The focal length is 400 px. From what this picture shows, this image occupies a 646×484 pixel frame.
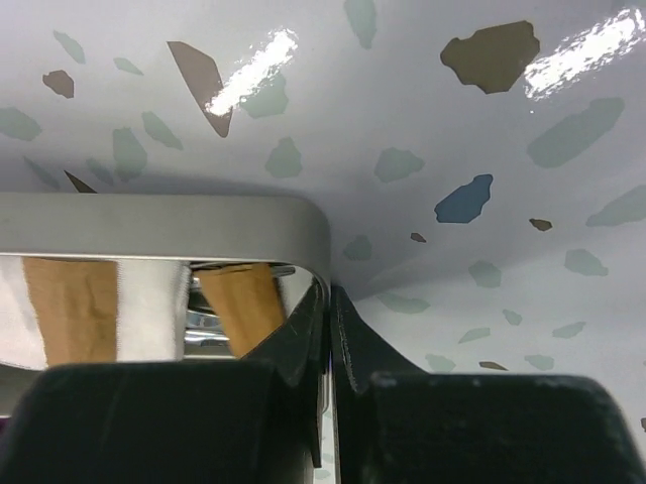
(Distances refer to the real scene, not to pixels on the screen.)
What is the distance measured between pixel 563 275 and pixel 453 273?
0.105ft

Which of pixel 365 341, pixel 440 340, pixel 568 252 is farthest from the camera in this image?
pixel 440 340

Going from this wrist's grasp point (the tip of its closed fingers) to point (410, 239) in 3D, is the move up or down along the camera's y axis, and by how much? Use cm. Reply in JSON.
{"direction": "up", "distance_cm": 2.1}

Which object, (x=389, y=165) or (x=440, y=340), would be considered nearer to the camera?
(x=389, y=165)

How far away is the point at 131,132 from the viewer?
0.126 metres

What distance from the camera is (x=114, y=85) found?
0.380 feet

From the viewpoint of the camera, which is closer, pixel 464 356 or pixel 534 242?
pixel 534 242

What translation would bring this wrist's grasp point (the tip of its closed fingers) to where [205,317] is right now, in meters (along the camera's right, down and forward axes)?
(-0.048, 0.009, 0.008)

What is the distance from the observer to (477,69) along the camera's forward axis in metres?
0.089

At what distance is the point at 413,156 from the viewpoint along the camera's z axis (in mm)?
107

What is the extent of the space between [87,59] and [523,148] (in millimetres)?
123

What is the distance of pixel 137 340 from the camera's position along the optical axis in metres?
0.145

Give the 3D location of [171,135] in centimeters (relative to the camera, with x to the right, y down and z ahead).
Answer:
(-5.0, -3.5, 12.3)

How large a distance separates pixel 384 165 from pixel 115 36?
3.19 inches

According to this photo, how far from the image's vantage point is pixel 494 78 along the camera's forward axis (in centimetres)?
9.0

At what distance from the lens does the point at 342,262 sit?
0.138m

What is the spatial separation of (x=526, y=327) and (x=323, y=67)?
0.352 ft

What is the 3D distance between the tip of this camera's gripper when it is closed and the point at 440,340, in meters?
0.047

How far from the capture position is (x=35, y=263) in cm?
13.1

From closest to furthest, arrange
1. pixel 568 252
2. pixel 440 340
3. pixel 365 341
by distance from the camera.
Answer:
pixel 365 341
pixel 568 252
pixel 440 340

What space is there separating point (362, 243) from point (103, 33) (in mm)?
95

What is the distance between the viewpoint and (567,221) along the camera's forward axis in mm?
107

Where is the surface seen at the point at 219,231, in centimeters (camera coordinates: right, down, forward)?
(-3.3, -0.5, 11.9)

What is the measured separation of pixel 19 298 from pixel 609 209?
0.192 metres

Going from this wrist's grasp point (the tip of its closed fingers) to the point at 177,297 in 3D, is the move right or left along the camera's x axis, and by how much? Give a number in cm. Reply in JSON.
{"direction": "left", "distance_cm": 5.3}

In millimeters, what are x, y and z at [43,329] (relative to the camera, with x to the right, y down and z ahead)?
(-103, 29, 141)
